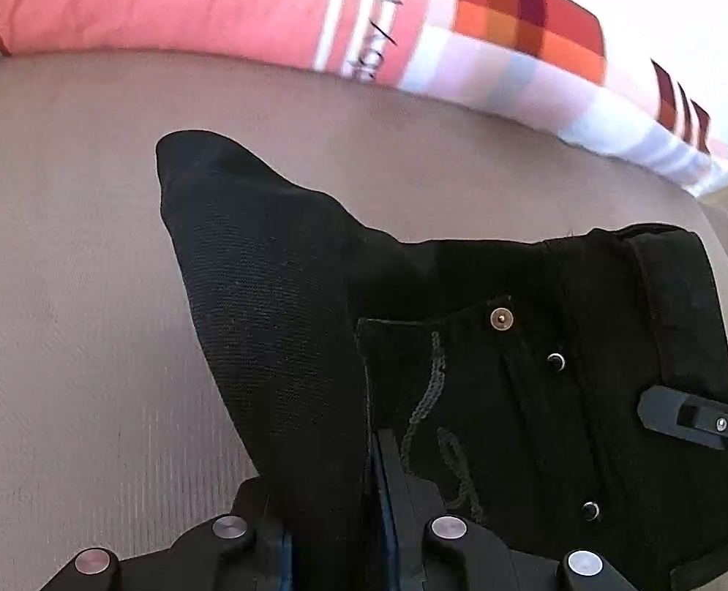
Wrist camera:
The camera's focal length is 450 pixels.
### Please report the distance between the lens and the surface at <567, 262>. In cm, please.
Roughly 17.1 centimeters

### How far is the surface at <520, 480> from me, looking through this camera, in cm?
Roughly 14.7 centimeters

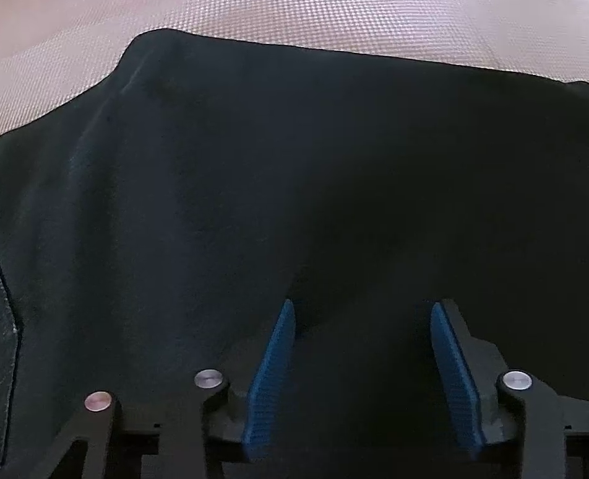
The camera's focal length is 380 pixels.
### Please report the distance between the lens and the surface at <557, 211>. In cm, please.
Roughly 13.7 centimeters

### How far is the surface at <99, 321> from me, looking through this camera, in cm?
Roughly 12.9 centimeters

